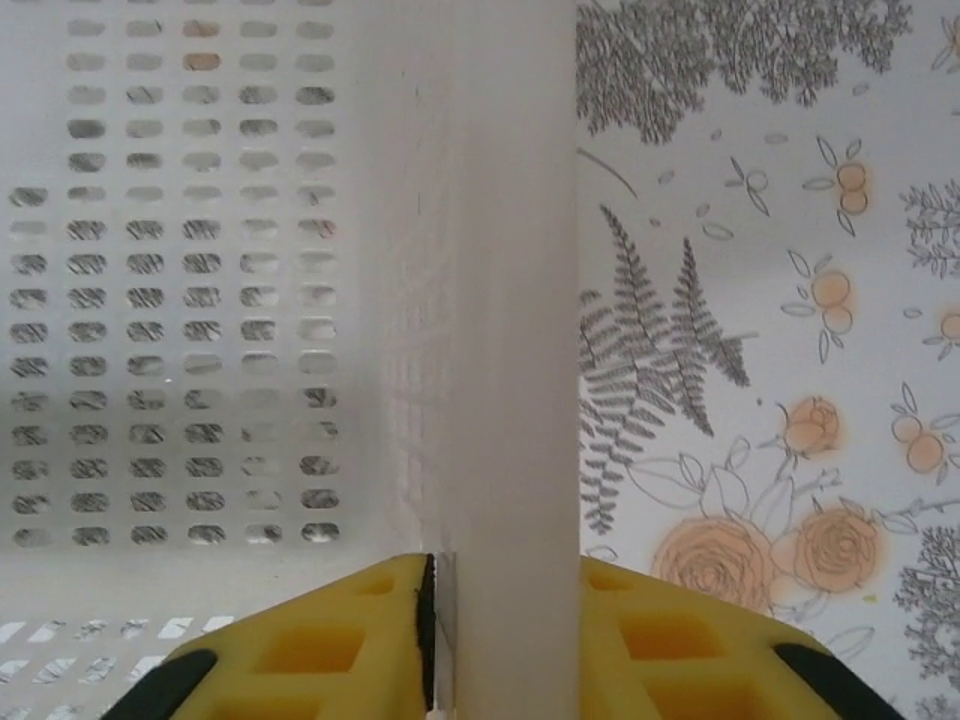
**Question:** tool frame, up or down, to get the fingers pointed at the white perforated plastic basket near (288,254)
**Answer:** up

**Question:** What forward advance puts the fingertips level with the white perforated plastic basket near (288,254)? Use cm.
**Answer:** 9.9

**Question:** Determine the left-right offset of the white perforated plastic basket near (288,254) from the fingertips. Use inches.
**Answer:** 2.3 left

